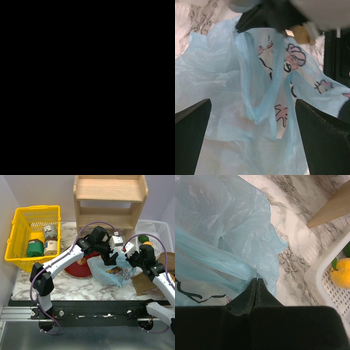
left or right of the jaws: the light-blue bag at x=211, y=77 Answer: left
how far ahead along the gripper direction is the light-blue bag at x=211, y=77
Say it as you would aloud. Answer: seven centimetres
